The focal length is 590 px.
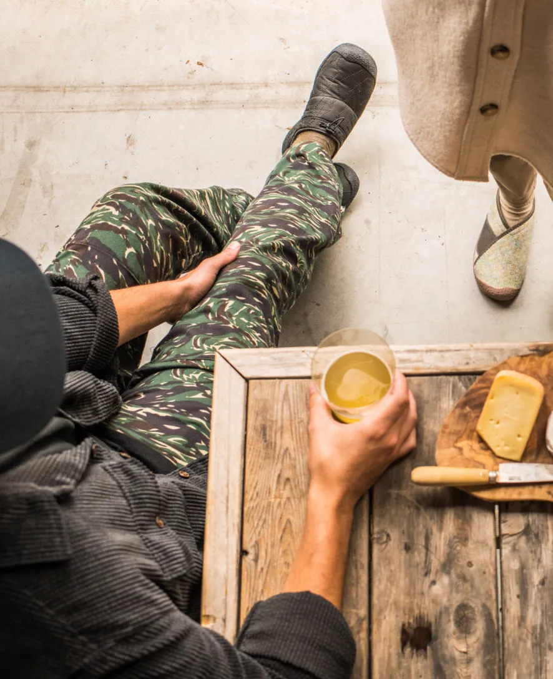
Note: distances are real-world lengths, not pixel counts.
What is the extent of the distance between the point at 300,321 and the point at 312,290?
0.29 feet

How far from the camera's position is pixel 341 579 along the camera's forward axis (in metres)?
0.71

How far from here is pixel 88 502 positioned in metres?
0.71

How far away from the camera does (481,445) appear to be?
741mm

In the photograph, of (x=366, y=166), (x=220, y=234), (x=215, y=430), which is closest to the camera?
(x=215, y=430)

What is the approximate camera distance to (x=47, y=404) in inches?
22.7

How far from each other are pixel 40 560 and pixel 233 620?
247 millimetres

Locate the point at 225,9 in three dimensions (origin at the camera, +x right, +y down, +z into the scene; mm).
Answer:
(-152, -975, 1727)

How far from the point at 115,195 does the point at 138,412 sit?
1.55ft

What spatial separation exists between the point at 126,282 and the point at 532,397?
2.47ft

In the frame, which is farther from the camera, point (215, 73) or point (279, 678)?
point (215, 73)

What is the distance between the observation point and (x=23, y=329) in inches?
22.7

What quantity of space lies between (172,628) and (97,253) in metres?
0.70

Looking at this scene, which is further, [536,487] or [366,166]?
[366,166]

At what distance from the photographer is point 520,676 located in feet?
2.19

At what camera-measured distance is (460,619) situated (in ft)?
2.27

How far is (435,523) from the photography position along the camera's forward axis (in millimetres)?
725

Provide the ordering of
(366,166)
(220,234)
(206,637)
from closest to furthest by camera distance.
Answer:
1. (206,637)
2. (220,234)
3. (366,166)

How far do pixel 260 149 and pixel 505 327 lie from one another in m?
0.82

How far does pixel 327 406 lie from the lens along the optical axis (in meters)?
0.77

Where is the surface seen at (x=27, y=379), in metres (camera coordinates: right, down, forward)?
(-0.24, 0.04, 0.57)

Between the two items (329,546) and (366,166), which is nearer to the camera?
(329,546)

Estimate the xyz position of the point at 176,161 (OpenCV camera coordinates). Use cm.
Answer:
(-29, -51, 168)
